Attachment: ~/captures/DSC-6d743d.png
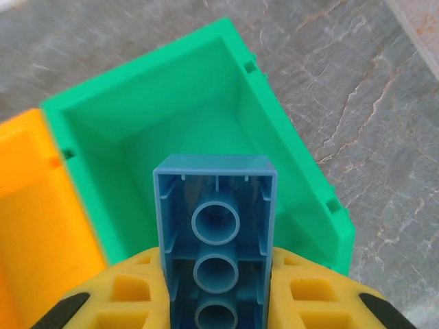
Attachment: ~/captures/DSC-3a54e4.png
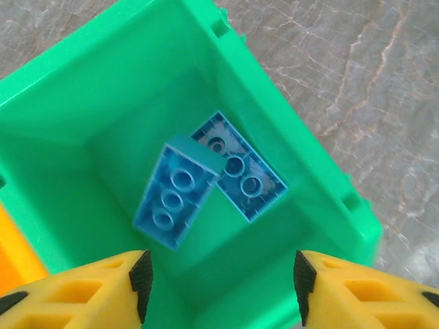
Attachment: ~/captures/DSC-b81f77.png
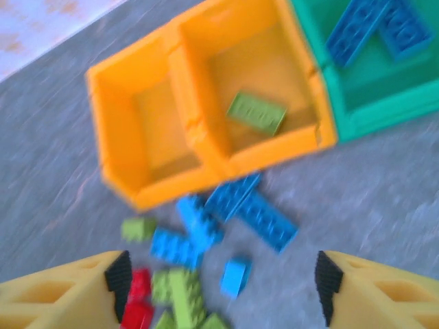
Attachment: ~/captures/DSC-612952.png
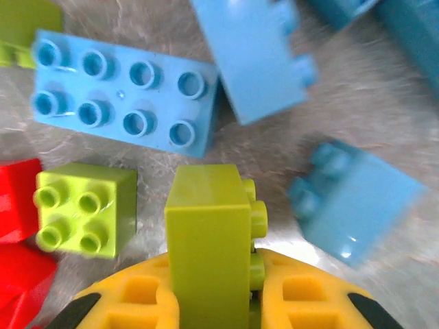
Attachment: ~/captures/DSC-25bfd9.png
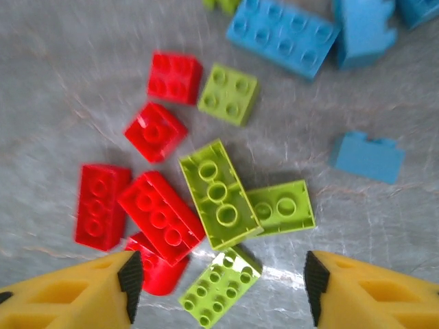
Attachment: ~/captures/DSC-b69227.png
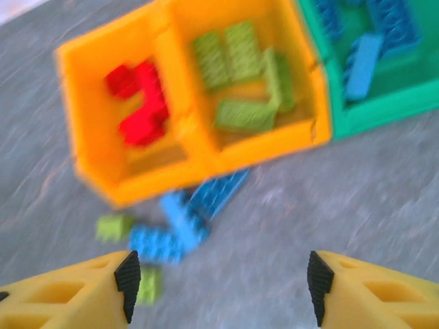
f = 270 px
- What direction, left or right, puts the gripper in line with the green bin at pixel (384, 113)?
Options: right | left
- right
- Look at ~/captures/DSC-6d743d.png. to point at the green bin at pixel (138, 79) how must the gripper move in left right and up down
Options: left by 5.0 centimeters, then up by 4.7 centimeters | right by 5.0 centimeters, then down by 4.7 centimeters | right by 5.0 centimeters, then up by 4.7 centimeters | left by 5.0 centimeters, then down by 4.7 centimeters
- left by 5.0 centimeters, then up by 4.7 centimeters
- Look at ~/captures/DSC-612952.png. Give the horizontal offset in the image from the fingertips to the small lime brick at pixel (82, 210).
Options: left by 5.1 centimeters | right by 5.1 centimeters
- left by 5.1 centimeters
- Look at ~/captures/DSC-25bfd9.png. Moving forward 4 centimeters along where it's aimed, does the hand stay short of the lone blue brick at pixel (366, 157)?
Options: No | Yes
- Yes
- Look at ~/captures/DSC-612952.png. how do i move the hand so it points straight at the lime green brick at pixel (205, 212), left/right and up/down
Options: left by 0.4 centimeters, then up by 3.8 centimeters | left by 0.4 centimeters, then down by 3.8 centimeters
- left by 0.4 centimeters, then up by 3.8 centimeters
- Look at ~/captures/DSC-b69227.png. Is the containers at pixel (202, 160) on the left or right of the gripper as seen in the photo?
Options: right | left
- left
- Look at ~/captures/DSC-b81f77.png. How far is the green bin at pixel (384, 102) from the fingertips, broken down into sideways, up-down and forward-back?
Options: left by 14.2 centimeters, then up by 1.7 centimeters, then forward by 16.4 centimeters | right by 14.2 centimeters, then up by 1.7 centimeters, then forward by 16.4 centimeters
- right by 14.2 centimeters, then up by 1.7 centimeters, then forward by 16.4 centimeters
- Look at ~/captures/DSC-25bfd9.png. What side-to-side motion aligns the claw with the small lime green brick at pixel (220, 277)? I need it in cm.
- Left by 0.2 centimeters.
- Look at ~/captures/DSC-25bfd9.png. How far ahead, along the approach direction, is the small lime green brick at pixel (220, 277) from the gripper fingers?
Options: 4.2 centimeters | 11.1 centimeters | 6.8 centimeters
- 6.8 centimeters
